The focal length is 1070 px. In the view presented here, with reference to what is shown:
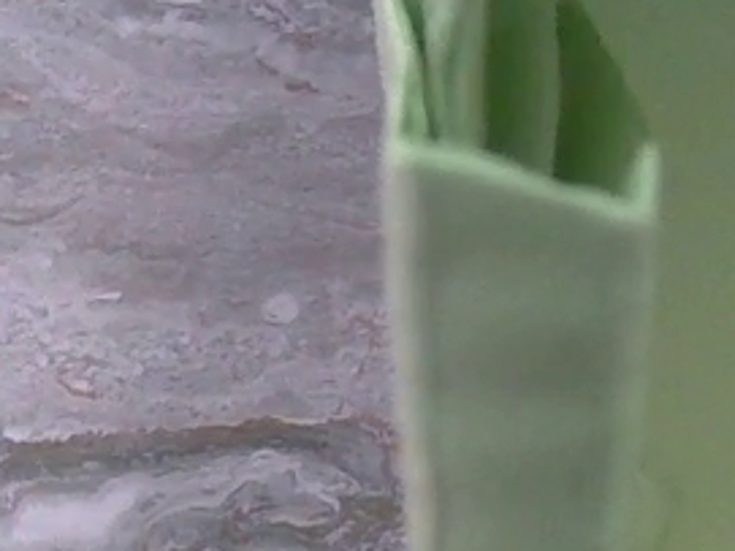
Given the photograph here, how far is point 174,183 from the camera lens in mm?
349

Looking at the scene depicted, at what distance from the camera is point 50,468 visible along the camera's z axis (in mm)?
307

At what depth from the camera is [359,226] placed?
13.07 inches

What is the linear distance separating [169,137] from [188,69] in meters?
0.028

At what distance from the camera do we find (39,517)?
0.299 meters

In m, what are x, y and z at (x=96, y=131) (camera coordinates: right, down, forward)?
(-0.087, -0.046, 0.364)

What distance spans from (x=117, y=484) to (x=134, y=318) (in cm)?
5.2

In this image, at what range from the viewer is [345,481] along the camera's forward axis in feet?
0.957

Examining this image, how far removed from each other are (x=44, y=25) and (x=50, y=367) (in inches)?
5.23

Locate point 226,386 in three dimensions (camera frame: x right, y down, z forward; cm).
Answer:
(-4.0, 3.2, 31.1)

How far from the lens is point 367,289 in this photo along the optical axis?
32.1 centimetres

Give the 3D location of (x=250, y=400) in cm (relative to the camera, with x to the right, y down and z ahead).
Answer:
(-3.3, 3.6, 30.8)

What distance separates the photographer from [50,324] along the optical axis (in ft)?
1.083

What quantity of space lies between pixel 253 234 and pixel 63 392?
0.073 metres

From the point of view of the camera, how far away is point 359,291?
321 millimetres

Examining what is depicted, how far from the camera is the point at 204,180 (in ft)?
1.143
